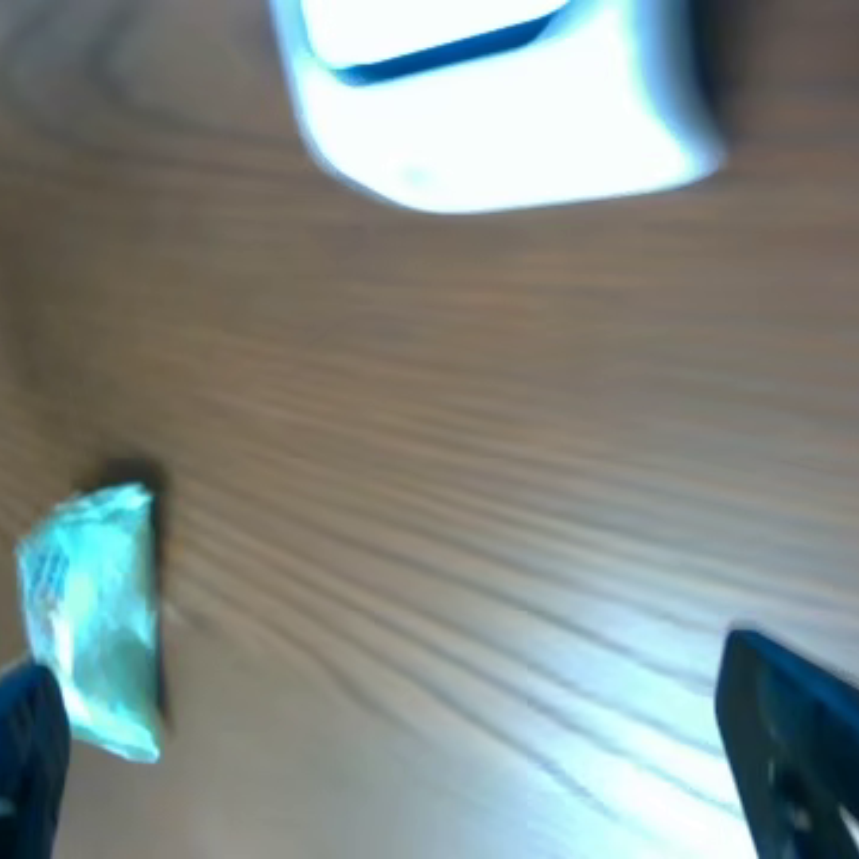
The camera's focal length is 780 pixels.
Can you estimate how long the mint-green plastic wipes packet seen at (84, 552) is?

11.6 centimeters

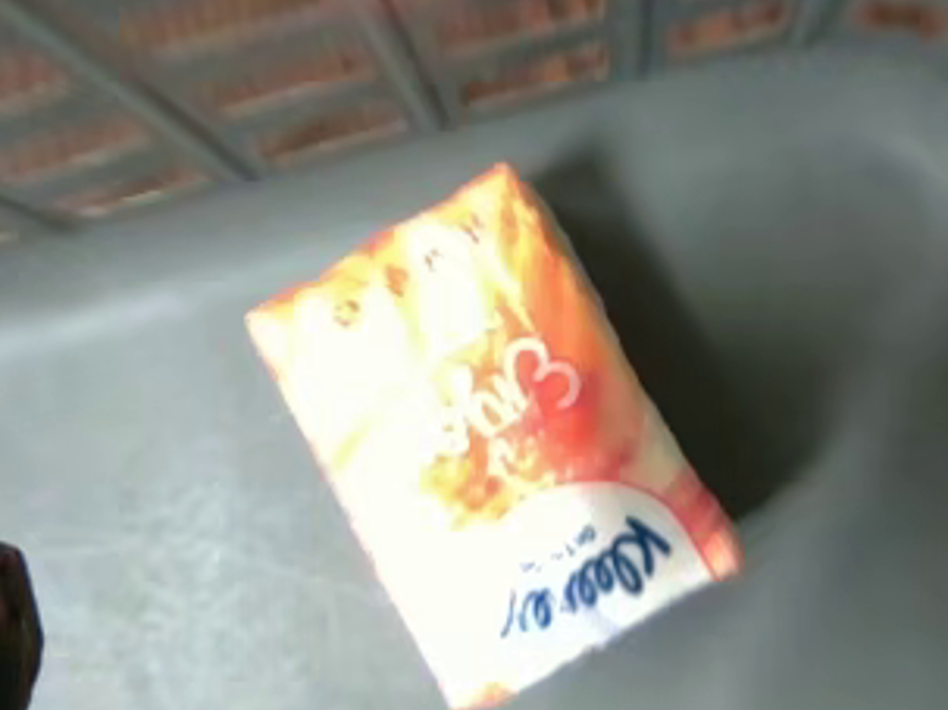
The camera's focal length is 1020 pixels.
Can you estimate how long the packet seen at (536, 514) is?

7.1 centimeters

